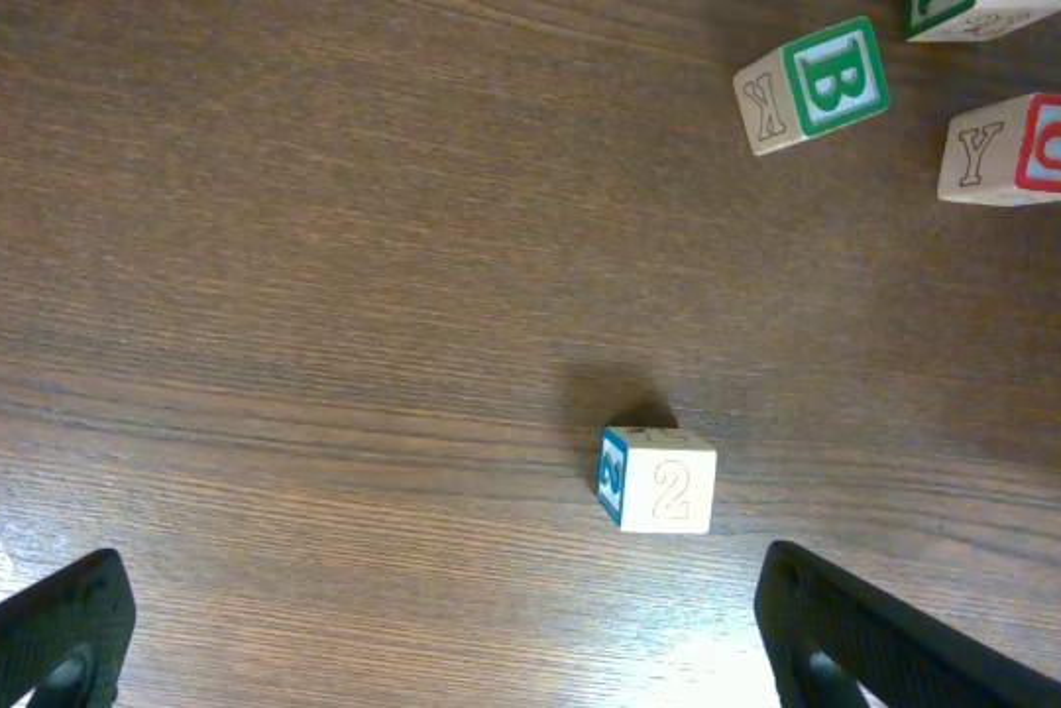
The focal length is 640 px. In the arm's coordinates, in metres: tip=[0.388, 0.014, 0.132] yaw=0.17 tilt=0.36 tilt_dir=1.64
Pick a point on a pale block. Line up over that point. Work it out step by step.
Pale block: pixel (1008, 160)
Going straight down, the gripper lands at: (432, 411)
Error right in the picture ≈ 0.188 m
Error up in the picture ≈ 0.089 m
Picture right, in the arm's axes = (cos(yaw), sin(yaw)) = (cos(0.17), sin(0.17)) = (0.986, 0.169)
Picture up, in the arm's axes = (-sin(yaw), cos(yaw)) = (-0.169, 0.986)
Move = error right · picture right + error up · picture up = 0.188 · (0.986, 0.169) + 0.089 · (-0.169, 0.986) = (0.170, 0.120) m
Target = tip + move = (0.388, 0.014) + (0.170, 0.120) = (0.558, 0.134) m
Length of the move = √(0.170² + 0.120²) = 0.208 m
Lined up before the move (within 0.02 m)? 0.208 ≥ 0.02, so no
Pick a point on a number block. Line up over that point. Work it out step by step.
Number block: pixel (655, 480)
Going straight down, the gripper lands at: (432, 411)
Error right in the picture ≈ 0.073 m
Error up in the picture ≈ -0.018 m
Picture right, in the arm's axes = (cos(yaw), sin(yaw)) = (cos(0.17), sin(0.17)) = (0.986, 0.169)
Picture up, in the arm's axes = (-sin(yaw), cos(yaw)) = (-0.169, 0.986)
Move = error right · picture right + error up · picture up = 0.073 · (0.986, 0.169) + (-0.018) · (-0.169, 0.986) = (0.075, -0.005) m
Target = tip + move = (0.388, 0.014) + (0.075, -0.005) = (0.463, 0.009) m
Length of the move = √(0.075² + (-0.005)²) = 0.075 m
Lined up before the move (within 0.02 m)? 0.075 ≥ 0.02, so no
